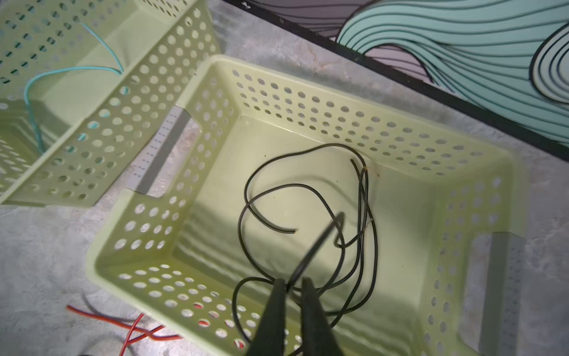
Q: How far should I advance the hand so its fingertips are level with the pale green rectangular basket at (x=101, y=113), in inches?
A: 6.0 in
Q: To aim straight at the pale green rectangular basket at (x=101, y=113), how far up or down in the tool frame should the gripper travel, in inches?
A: Up 1.9 in
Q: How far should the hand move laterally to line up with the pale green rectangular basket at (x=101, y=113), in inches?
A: Left 7.9 in
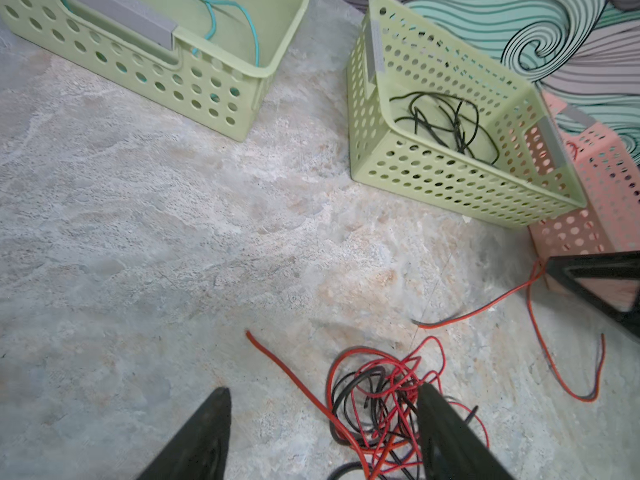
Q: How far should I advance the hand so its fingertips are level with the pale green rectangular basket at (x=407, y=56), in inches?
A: 15.2 in
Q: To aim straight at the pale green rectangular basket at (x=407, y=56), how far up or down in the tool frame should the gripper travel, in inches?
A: Up 4.8 in
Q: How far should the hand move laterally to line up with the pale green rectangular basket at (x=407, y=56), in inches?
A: Right 4.6 in
